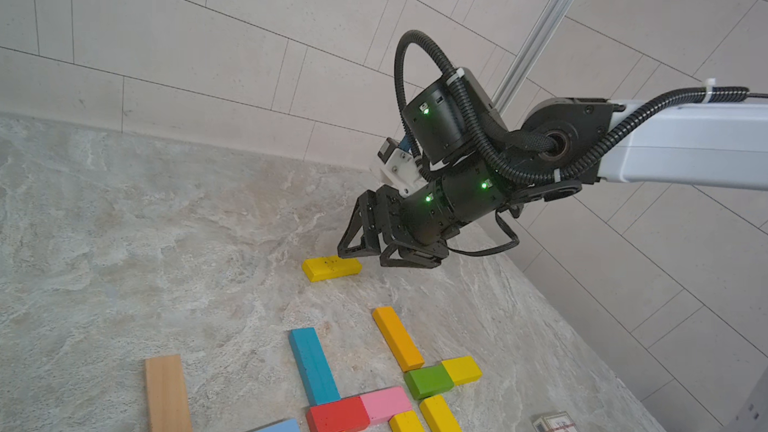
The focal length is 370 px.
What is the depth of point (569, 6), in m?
0.809
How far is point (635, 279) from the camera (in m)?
0.723
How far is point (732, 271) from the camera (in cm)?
61.4
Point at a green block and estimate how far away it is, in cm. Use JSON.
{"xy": [430, 380], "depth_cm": 45.7}
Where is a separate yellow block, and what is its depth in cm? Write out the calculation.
Location: (389, 325)
Endpoints: (381, 307), (415, 369)
Size in the image = sqrt((415 - 381)**2 + (369 - 307)**2) = 71 px
True size ~ 8.9 cm
Distance = focal length * true size / size in the image = 370 * 8.9 / 71 = 46.4 cm
